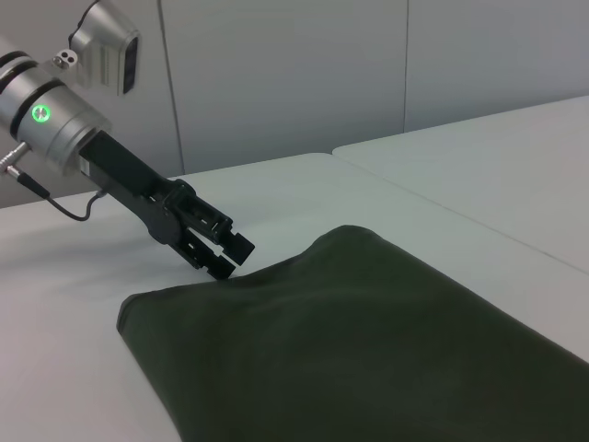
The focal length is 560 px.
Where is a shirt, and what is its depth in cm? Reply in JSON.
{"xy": [368, 342], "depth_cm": 39.0}
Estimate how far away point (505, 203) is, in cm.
63.2
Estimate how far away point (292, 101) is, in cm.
92.6
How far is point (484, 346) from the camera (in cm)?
38.1
